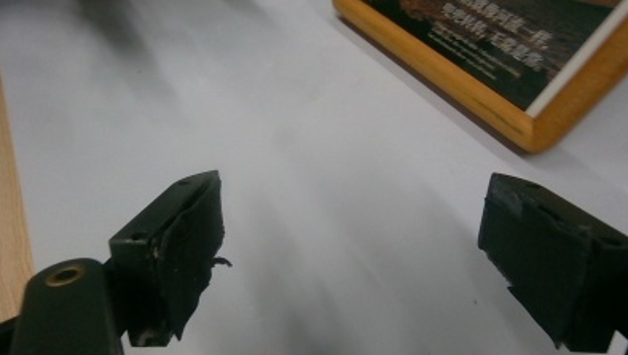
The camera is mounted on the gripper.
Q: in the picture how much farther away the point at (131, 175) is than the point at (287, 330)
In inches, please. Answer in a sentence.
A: Depth difference is 1.6 in.
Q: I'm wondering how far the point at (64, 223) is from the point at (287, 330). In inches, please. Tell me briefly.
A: Just about 4.4 in.
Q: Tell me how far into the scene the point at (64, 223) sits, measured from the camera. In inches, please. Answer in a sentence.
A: It's 6.1 in away.
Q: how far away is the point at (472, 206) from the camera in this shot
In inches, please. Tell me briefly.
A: 6.2 in, roughly.
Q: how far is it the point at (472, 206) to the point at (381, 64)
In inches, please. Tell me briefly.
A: 4.3 in
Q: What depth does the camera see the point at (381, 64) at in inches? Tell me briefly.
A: 8.6 in from the camera.
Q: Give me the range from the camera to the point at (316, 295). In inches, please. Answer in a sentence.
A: I'd estimate 5.3 in.
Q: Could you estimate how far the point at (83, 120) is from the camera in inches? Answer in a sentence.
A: I'd estimate 7.5 in.
